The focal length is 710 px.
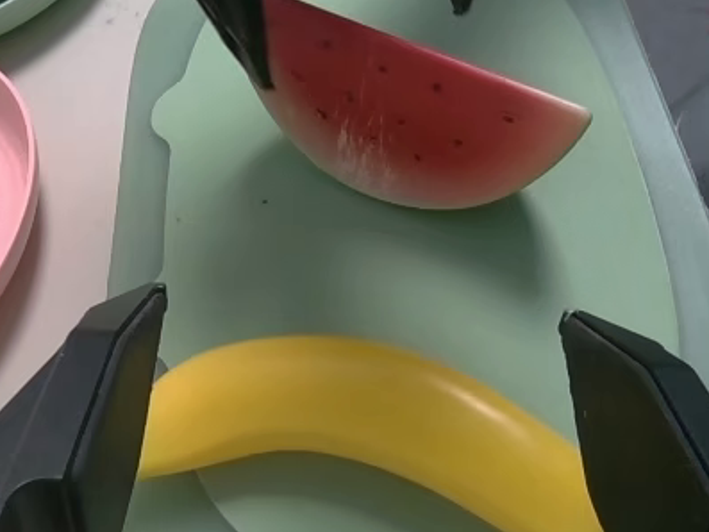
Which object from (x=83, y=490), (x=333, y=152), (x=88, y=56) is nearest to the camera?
(x=83, y=490)

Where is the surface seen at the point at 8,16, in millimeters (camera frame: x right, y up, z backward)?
(-170, 122, -335)

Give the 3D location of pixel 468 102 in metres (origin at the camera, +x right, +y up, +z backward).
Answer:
(0.034, 0.050, -0.218)

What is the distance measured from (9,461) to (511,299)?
191mm

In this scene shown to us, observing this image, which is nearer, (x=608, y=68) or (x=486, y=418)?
(x=486, y=418)

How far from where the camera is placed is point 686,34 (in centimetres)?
125.6

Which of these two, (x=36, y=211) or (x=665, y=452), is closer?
(x=665, y=452)

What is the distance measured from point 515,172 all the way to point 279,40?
3.55 inches

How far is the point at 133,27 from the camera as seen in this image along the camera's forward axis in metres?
0.344

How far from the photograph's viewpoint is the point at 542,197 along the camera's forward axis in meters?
0.263

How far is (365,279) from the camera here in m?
0.256

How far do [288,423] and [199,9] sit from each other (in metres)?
0.225

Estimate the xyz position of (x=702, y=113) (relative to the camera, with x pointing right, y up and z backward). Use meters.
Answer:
(0.256, 0.112, -0.539)

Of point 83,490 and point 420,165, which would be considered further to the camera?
point 420,165

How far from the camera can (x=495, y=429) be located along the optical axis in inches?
7.67

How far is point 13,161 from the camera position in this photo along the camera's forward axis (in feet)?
0.989

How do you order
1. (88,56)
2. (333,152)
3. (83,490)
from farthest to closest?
1. (88,56)
2. (333,152)
3. (83,490)

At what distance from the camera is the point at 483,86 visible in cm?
21.2

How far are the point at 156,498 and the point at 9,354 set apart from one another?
0.288 ft

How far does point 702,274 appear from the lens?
238mm

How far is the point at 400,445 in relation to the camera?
19.9 centimetres

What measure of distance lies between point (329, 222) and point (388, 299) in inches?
1.62

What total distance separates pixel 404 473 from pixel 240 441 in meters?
0.049
